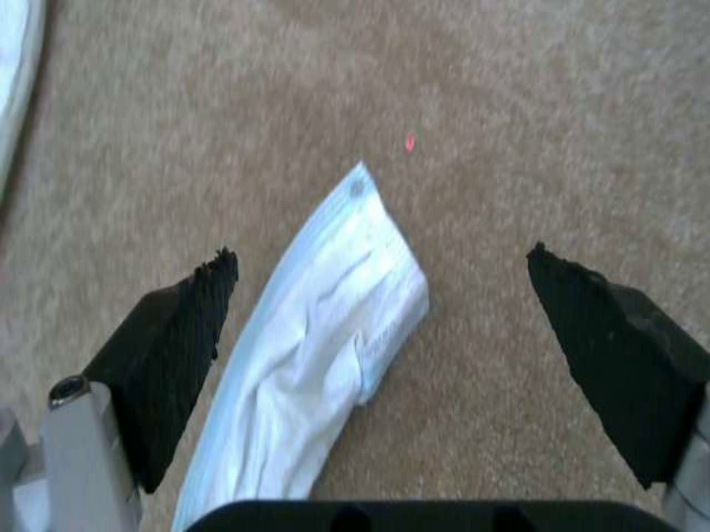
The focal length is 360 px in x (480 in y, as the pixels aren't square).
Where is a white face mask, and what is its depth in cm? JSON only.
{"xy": [344, 298], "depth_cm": 17.9}
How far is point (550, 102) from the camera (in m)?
0.212
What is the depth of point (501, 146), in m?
0.211
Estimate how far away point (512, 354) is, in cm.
18.5
